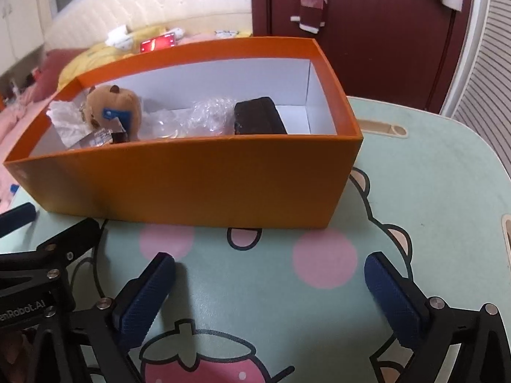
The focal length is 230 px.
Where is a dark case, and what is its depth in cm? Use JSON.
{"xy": [258, 116], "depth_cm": 12.1}
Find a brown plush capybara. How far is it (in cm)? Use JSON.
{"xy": [117, 107], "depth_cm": 12.6}
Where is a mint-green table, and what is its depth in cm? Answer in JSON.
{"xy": [435, 197], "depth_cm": 13.5}
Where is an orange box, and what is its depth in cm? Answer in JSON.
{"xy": [195, 181], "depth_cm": 8.9}
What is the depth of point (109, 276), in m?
0.10
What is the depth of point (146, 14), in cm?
70.2
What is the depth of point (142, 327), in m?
0.07
